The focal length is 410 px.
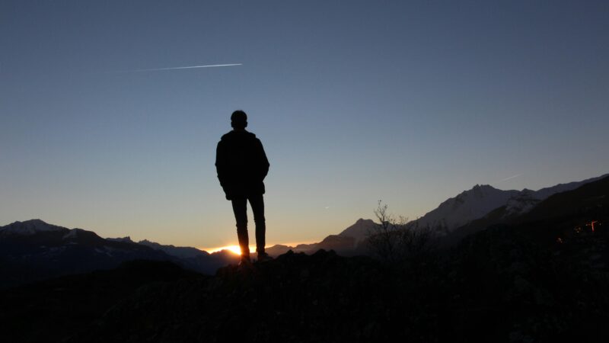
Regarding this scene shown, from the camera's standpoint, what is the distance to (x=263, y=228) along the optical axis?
9.62 m

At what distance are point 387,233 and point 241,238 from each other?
40603 millimetres

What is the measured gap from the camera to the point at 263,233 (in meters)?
9.59

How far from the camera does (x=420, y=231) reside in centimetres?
5712

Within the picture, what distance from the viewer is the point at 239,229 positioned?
31.5 ft

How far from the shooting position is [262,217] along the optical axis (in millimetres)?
9703

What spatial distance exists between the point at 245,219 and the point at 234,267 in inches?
53.8

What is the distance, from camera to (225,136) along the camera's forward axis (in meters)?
9.62

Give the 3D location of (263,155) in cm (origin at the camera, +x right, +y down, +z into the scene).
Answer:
(-99, -39, 980)

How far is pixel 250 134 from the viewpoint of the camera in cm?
977

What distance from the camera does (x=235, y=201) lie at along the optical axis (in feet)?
31.1

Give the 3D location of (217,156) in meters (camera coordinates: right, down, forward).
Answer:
(-2.06, -0.35, 9.73)

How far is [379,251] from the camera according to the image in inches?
1737

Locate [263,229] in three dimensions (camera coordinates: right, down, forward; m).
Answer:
(-0.97, 1.34, 9.60)
